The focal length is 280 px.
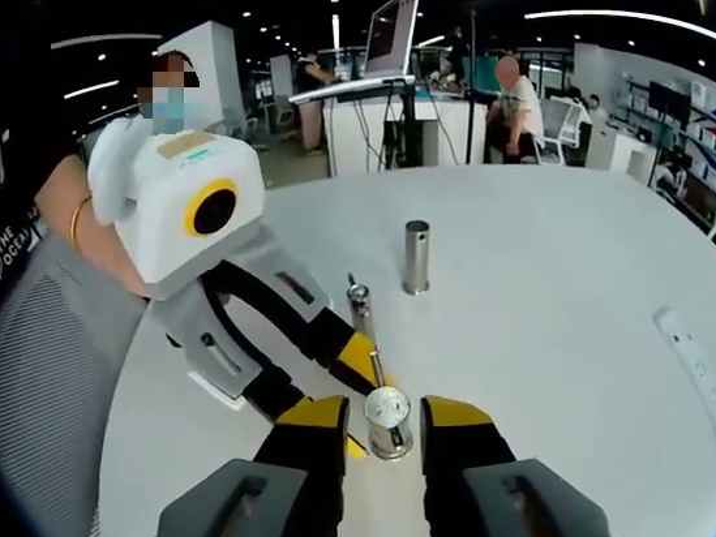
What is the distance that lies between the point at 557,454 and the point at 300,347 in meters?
0.179

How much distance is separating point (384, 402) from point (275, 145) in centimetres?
487.4

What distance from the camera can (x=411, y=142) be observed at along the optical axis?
0.753 metres

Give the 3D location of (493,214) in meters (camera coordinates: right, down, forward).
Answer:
(0.186, -0.076, 0.344)

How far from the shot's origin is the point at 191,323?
0.380 ft

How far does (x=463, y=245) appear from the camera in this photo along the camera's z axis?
29.4 centimetres

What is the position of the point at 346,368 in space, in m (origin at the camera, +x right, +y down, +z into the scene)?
(-0.006, 0.051, 0.136)

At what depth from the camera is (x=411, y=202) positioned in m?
0.385

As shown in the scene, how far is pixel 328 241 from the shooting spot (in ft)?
1.068

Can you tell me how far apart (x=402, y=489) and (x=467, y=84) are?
194.2cm

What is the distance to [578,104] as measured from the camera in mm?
1865

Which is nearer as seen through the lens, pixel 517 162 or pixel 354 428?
pixel 354 428

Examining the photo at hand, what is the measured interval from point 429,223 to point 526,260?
0.128 m

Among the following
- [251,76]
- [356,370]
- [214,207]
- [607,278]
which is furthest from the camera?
[251,76]

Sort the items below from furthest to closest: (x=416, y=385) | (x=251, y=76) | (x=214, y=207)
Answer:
1. (x=251, y=76)
2. (x=416, y=385)
3. (x=214, y=207)

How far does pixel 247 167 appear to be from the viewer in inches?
4.07

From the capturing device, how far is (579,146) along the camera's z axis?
226.7cm

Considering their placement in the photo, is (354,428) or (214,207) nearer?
(214,207)

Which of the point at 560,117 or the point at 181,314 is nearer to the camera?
the point at 181,314

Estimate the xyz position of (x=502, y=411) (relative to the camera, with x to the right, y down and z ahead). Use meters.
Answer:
(0.095, 0.095, 0.148)

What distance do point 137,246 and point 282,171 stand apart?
10.757 ft

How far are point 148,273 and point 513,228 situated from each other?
36.7 cm

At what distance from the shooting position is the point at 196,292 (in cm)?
12.4
